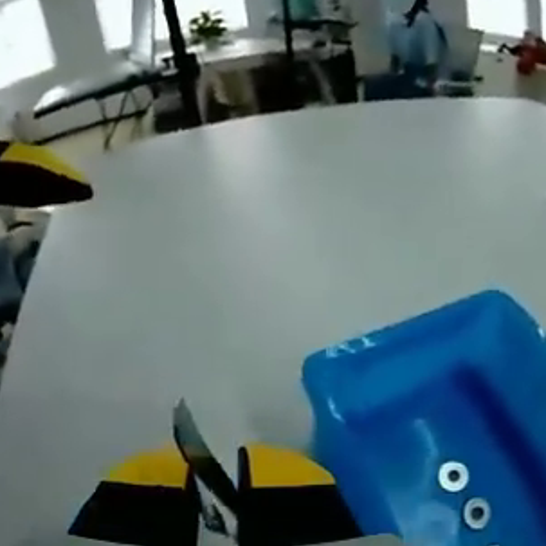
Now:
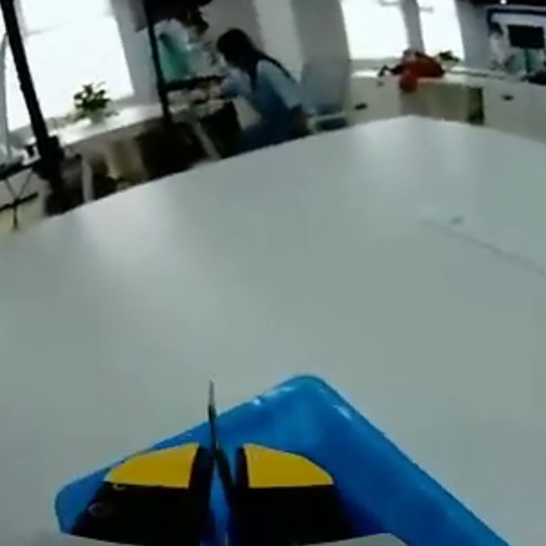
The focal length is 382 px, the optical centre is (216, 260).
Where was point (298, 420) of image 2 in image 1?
[475, 333]
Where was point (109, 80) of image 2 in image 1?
[225, 10]
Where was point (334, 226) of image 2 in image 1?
[473, 185]
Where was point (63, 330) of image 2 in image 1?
[225, 232]
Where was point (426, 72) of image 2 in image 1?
[544, 60]
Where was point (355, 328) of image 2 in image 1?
[497, 276]
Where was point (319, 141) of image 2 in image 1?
[450, 105]
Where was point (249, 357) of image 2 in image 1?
[412, 281]
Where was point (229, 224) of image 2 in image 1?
[378, 163]
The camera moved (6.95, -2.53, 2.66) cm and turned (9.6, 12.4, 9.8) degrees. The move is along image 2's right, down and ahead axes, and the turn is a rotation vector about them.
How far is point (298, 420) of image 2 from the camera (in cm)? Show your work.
Same point in image 1: (475, 333)
Lens distortion: too large to triangulate
Depth ≈ 15.9 cm
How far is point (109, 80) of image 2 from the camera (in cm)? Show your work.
Same point in image 1: (225, 10)
Lens distortion: too large to triangulate
Depth ≈ 383.1 cm
